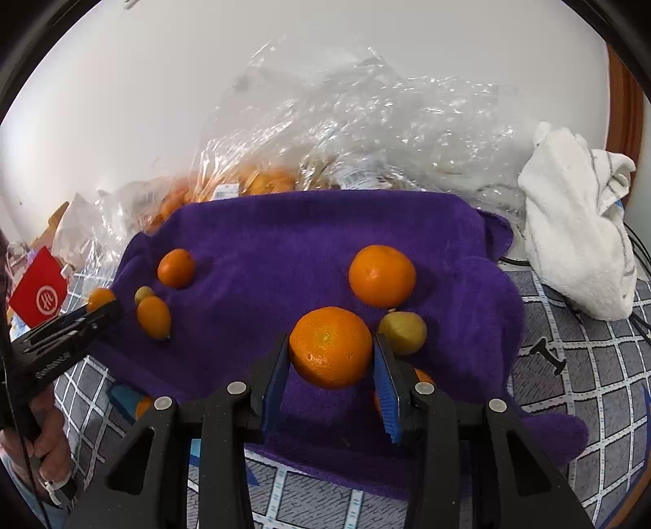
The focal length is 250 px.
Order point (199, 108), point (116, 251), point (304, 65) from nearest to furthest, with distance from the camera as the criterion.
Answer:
point (304, 65) < point (116, 251) < point (199, 108)

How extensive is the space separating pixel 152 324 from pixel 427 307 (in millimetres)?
211

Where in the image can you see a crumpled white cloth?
(578,228)

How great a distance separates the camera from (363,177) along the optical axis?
23.9cm

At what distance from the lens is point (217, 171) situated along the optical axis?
312 millimetres

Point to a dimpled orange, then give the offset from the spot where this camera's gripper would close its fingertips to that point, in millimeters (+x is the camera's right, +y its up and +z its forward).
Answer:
(330, 347), offset (-1, 7, -28)

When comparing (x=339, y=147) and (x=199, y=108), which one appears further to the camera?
(x=199, y=108)

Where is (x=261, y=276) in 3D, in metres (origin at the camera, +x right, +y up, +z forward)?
(-0.058, 0.000, 0.208)

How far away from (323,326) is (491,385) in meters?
0.084

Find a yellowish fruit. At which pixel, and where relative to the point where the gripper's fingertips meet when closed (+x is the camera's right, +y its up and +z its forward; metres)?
(403, 332), offset (0.038, 0.007, -0.001)

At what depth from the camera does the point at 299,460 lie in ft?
0.346

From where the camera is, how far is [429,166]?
24.6cm

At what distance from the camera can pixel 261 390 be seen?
0.076 meters

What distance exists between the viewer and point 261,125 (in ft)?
0.937

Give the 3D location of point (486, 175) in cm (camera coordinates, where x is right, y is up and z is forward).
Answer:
(18.1, 11.8, 23.4)

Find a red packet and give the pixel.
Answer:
[39, 295]

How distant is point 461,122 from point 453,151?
39 millimetres

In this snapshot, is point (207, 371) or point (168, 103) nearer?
point (207, 371)

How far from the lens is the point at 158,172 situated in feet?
1.321

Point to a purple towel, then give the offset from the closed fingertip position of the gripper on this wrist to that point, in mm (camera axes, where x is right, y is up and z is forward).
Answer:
(285, 236), offset (-45, 76, 111)

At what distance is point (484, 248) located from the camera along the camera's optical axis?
14.6cm

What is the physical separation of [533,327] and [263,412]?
0.170 meters
